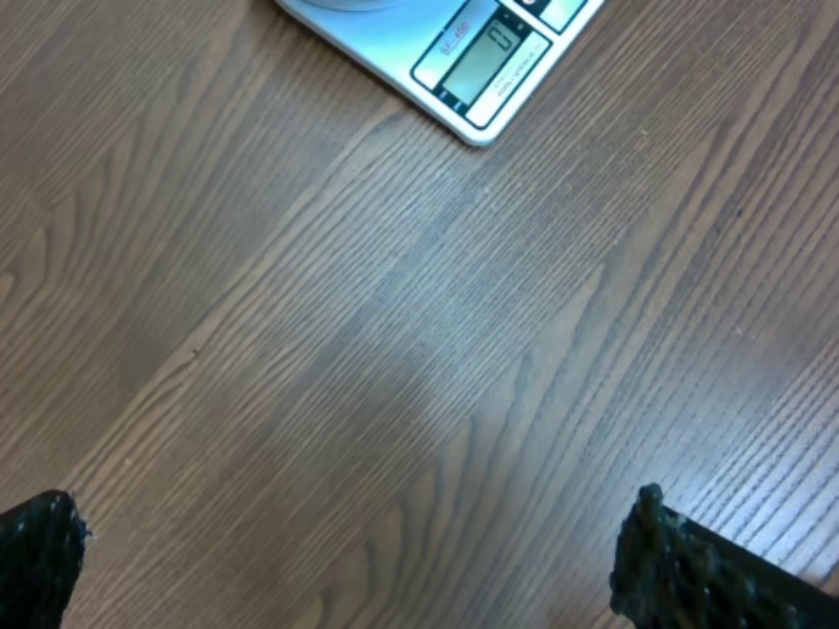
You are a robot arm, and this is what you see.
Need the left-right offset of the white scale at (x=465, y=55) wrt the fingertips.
Something like 6.4 cm right.
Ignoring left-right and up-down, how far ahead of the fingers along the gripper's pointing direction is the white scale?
Roughly 29.3 cm.
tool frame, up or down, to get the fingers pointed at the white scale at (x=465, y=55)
Move up.
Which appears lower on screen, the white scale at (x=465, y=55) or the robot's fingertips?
The robot's fingertips are lower in the image.
